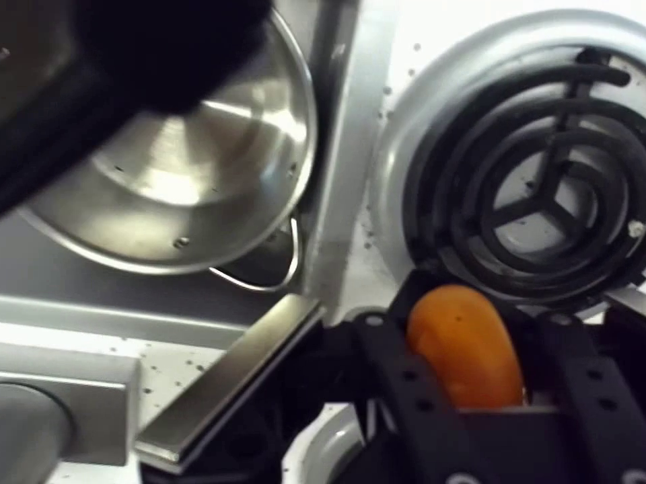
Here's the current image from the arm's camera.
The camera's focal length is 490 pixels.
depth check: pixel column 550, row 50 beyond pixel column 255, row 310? no
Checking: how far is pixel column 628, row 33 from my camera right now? 0.168 m
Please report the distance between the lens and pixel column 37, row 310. 0.227 m
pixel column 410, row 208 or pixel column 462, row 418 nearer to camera pixel column 462, row 418
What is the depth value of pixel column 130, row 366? 0.236 m
